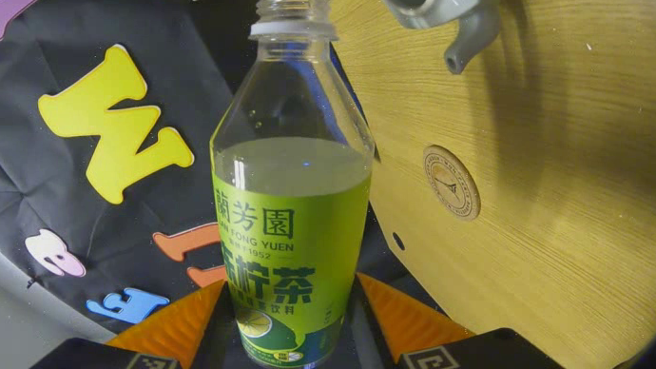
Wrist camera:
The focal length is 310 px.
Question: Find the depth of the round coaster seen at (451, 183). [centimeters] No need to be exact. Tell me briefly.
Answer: From the lens, the round coaster seen at (451, 183) is about 30cm away.

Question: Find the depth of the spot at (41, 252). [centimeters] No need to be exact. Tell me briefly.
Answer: From the lens, the spot at (41, 252) is about 63cm away.

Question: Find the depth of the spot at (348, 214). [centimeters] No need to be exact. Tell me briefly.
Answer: From the lens, the spot at (348, 214) is about 10cm away.

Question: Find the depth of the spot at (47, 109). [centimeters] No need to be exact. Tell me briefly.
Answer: From the lens, the spot at (47, 109) is about 46cm away.

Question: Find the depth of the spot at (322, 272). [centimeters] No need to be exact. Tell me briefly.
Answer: From the lens, the spot at (322, 272) is about 10cm away.

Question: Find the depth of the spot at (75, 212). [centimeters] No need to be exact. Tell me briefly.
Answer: From the lens, the spot at (75, 212) is about 61cm away.

